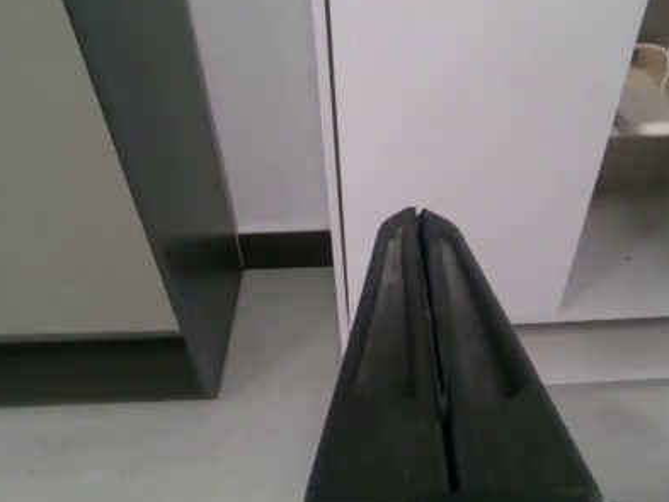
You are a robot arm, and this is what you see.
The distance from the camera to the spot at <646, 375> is 74.6 cm.
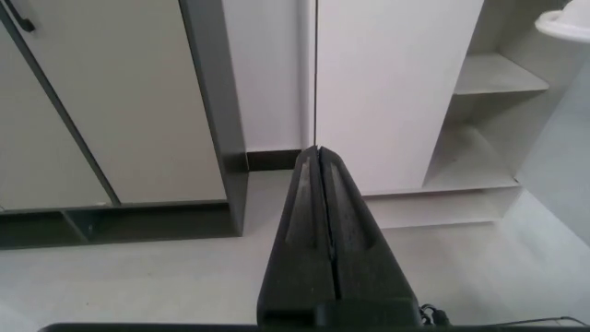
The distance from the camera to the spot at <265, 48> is 78.2 cm.
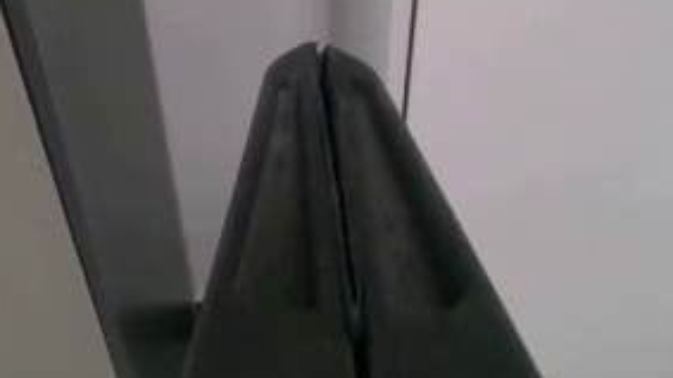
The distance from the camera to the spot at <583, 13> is 40.9 cm.
